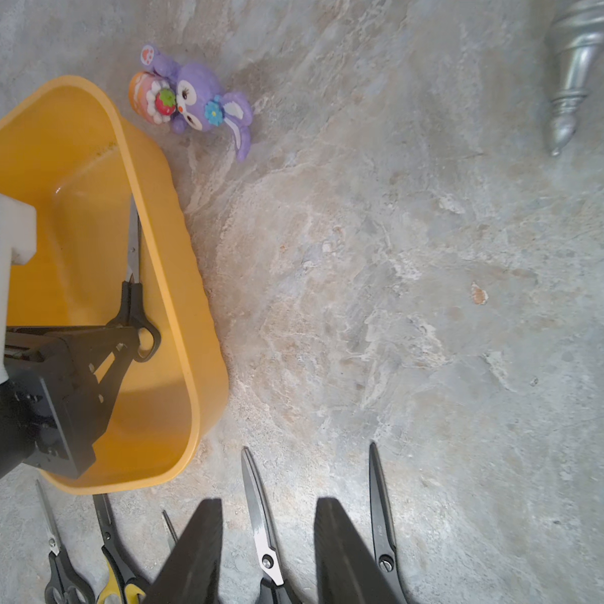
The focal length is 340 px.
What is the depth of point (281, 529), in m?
0.265
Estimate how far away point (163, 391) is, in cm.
28.7
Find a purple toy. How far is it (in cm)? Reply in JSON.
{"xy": [210, 107], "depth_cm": 21.8}
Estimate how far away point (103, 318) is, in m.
0.303
